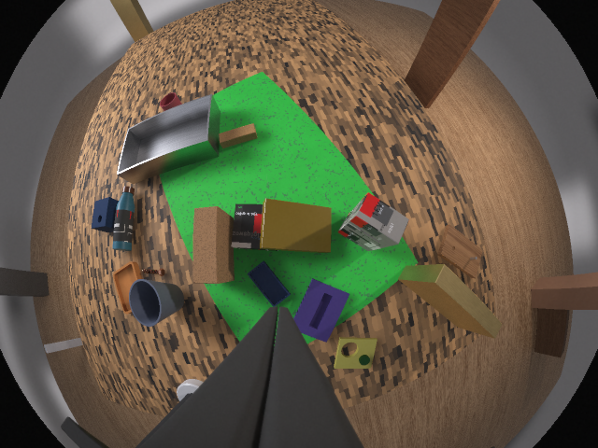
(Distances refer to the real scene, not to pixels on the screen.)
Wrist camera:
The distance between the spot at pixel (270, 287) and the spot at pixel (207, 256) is 4 inches.
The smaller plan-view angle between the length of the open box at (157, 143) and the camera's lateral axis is 10°.
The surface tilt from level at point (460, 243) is 0°.
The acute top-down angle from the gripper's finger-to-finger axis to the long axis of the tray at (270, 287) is 52°.
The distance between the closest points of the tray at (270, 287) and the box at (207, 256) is 1 inch.
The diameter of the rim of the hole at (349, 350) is 1 inch.
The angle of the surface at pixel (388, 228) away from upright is 90°.
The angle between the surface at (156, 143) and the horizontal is 0°.
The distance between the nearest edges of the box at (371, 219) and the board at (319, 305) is 3 inches.
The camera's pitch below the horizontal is 78°.
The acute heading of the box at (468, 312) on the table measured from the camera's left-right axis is 38°.
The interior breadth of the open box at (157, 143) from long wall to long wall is 5 inches.
